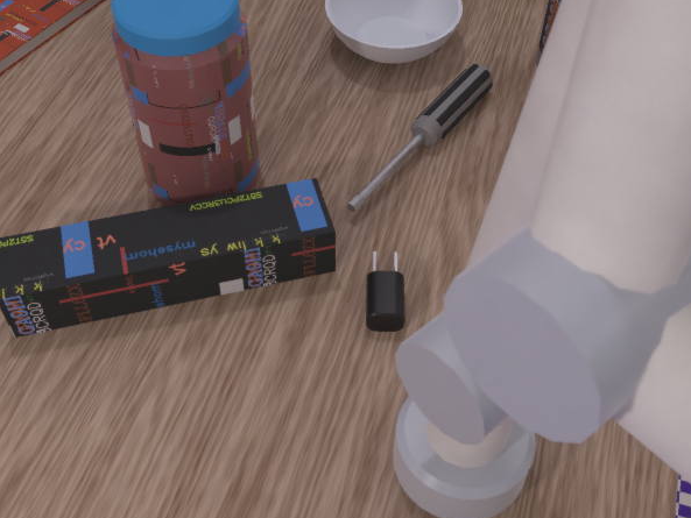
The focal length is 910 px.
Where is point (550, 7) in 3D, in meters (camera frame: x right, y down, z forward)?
(0.143, -0.176, 0.637)

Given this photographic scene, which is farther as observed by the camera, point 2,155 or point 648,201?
point 2,155

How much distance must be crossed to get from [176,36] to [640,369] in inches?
13.01

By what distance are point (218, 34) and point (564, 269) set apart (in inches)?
12.41

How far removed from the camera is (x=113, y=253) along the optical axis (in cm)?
51.4

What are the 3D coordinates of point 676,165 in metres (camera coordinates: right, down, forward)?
(0.074, -0.021, 0.203)

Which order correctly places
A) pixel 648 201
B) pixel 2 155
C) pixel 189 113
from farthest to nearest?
pixel 2 155 > pixel 189 113 > pixel 648 201

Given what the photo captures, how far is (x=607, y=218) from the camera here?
21.3cm

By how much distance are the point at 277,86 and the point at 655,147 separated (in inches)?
19.18

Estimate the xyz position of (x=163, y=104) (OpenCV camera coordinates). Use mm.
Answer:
(-102, -87, 506)

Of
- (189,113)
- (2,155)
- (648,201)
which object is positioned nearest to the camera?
(648,201)

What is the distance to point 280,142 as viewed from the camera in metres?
0.63

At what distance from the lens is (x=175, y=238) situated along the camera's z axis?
52.1 centimetres

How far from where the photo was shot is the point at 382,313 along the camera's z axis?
515mm

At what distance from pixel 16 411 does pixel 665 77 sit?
40.8cm

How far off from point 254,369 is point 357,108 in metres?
0.23

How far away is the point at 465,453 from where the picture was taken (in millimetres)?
427

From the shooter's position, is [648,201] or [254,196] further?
[254,196]

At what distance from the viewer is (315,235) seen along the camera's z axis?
1.720 feet

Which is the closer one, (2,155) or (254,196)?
(254,196)

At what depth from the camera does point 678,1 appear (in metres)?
0.18

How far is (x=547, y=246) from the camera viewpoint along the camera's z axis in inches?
8.98

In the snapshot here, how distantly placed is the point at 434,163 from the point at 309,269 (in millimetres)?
128
